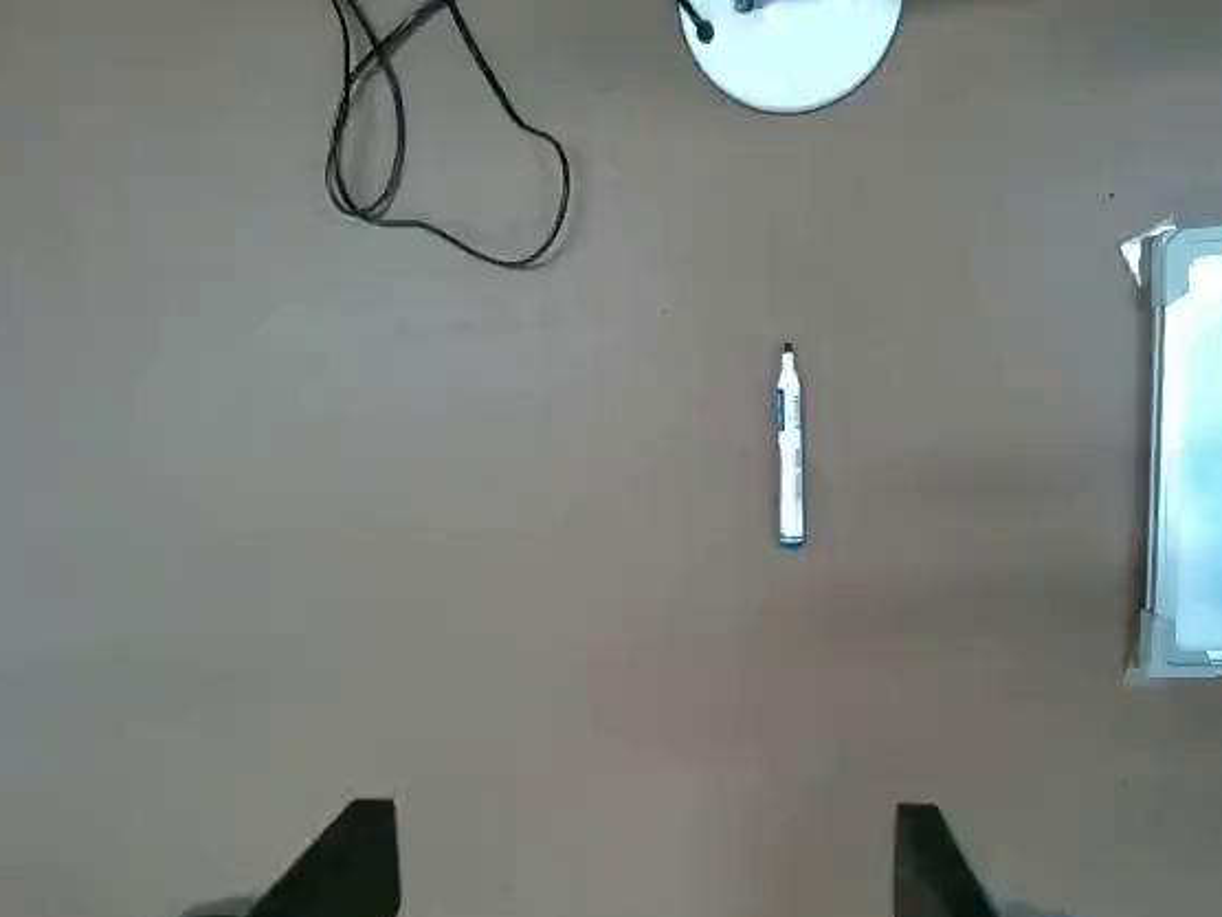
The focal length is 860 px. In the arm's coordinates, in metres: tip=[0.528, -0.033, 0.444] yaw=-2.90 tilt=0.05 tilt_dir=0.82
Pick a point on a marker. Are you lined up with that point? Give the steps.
Marker: at (787, 385)
Where the gripper would land: (720, 516)
Gap right in the image ~ 0.046 m
Gap up in the image ~ 0.089 m
Image right, in the arm's axes = (cos(yaw), sin(yaw)) = (cos(-2.90), sin(-2.90)) = (-0.971, -0.239)
Image up, in the arm's axes = (-sin(yaw), cos(yaw)) = (0.239, -0.971)
Move = gap right * image right + gap up * image up = 0.046 * (-0.971, -0.239) + 0.089 * (0.239, -0.971) = (-0.023, -0.097) m
Target = tip + move = (0.528, -0.033) + (-0.023, -0.097) = (0.505, -0.130) m
Distance to move = sqrt((-0.023)**2 + (-0.097)**2) = 0.100 m
Lined up (within 0.02 m)? 0.100 >= 0.02, so no
